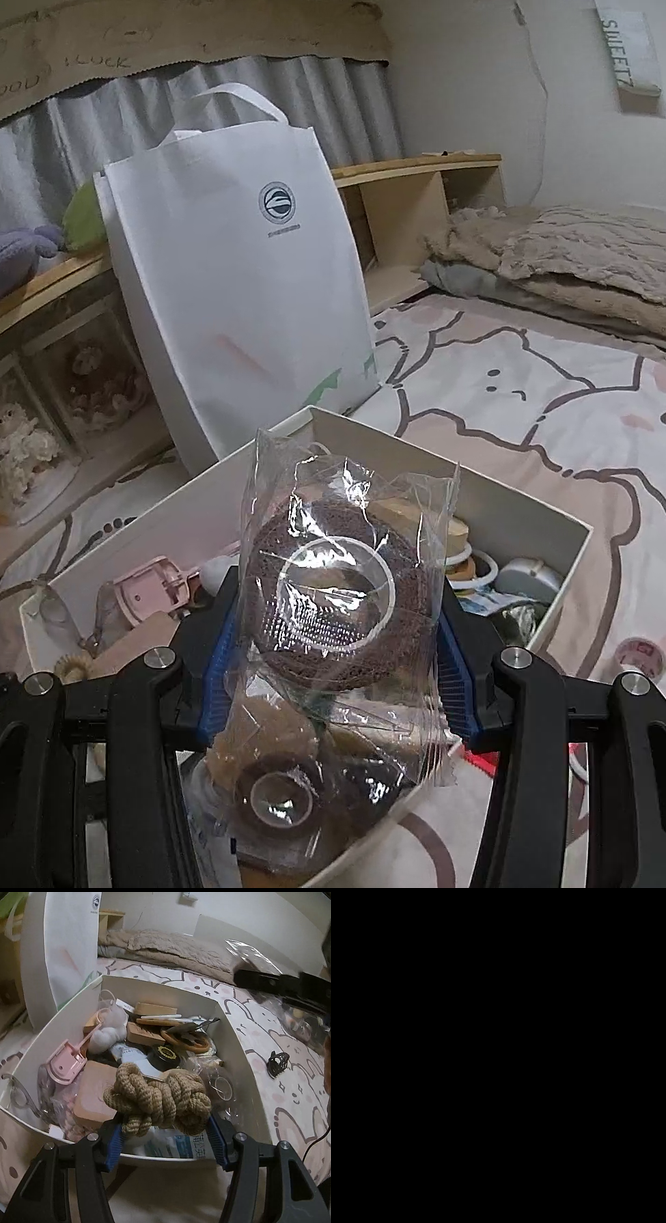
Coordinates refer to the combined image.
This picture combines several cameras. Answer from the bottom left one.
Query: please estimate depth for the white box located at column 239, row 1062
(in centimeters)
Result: 21.1 centimeters
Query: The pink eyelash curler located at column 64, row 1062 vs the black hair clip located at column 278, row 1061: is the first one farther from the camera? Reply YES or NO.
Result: NO
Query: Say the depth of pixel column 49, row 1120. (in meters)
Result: 0.131 meters
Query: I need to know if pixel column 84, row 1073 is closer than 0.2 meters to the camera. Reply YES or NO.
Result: YES
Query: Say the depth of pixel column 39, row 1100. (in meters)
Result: 0.130 meters
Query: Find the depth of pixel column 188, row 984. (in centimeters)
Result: 62.6 centimeters
